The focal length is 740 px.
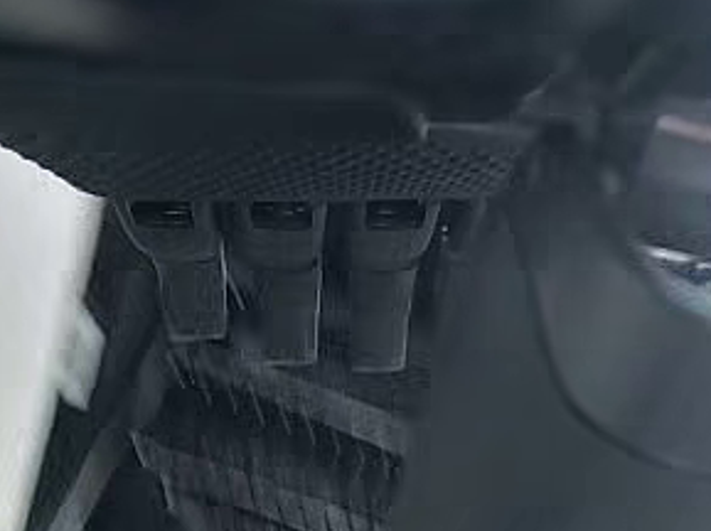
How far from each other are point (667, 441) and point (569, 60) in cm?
2.9

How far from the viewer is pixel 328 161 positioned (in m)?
0.075

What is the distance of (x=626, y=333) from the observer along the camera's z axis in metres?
0.051

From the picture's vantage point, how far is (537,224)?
2.22 inches

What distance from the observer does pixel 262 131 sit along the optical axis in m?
0.069

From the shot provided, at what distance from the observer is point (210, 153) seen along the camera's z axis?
0.073 m

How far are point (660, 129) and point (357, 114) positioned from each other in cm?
2.4

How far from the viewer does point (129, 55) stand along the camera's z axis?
0.058 metres

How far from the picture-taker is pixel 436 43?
5.7 cm

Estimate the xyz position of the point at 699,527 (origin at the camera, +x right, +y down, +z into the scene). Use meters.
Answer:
(0.025, 0.019, 0.052)

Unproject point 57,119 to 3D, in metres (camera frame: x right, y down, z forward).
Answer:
(-0.026, -0.012, 0.066)

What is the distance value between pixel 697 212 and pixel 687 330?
0.049ft

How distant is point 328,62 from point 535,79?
16 millimetres

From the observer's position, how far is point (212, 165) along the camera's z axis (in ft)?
0.249

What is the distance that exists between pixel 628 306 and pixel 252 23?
0.033 m

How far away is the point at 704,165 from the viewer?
5.9 cm

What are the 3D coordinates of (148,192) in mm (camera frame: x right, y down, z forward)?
(-23, -8, 82)

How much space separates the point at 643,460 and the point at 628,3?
0.032 m
